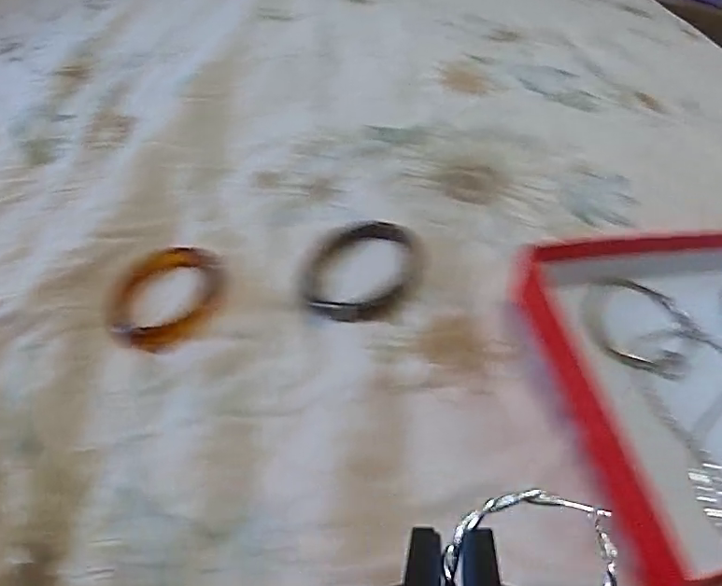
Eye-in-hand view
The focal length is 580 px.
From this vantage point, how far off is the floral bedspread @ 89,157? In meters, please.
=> approx. 0.487 m
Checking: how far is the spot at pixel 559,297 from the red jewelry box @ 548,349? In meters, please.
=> approx. 0.056 m
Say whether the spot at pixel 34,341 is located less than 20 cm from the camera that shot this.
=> no
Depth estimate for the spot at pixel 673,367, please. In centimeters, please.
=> approx. 30.5 cm
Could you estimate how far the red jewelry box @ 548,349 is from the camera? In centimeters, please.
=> approx. 29.9 cm
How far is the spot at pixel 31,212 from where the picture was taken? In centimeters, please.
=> approx. 43.0 cm
